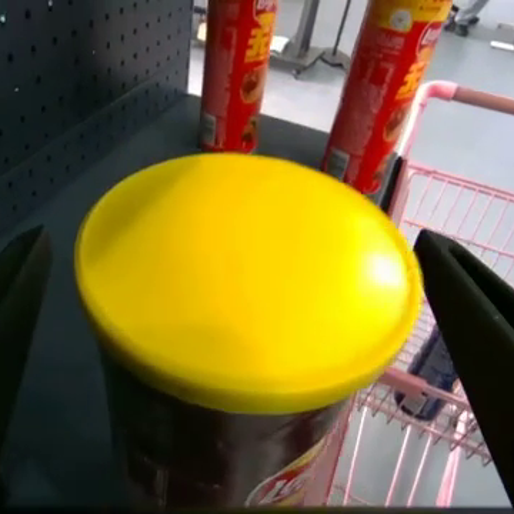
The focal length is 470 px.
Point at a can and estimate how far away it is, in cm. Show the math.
Location: (224, 113)
Endpoints: (204, 72), (264, 77)
Apparent span = √((264 - 204)² + (77 - 72)²) = 60 px
Actual span ≈ 5.9 cm
Depth = focal length · actual span / apparent span = 470 · 5.9 / 60 = 46.2 cm
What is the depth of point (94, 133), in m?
0.500
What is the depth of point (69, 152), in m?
0.470
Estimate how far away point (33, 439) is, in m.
0.271
